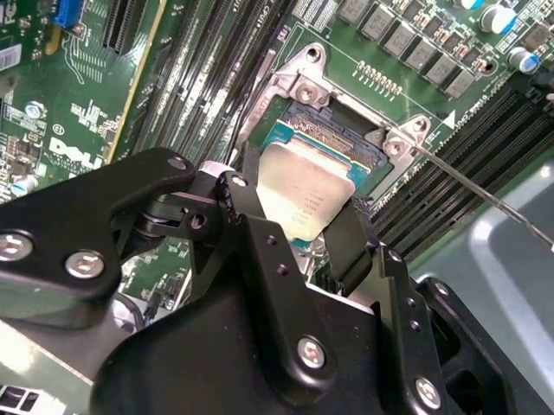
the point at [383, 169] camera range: 16.2 centimetres
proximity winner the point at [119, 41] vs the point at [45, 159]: the point at [119, 41]
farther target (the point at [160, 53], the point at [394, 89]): the point at [394, 89]
